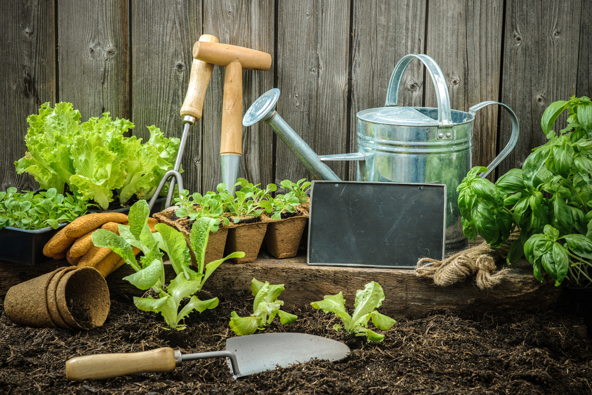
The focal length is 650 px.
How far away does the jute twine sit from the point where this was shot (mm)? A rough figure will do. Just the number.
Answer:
794
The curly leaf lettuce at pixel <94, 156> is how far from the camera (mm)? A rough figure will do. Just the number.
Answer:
847
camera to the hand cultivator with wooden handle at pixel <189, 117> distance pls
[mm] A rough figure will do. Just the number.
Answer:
943
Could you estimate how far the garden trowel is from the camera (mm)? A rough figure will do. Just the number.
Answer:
711
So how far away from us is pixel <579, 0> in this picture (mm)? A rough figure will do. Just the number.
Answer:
941
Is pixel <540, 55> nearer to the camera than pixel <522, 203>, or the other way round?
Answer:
pixel <522, 203>
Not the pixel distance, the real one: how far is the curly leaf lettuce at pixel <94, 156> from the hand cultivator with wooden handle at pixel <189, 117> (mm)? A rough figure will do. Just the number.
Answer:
157
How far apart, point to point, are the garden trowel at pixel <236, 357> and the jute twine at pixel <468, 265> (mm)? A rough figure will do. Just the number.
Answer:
304
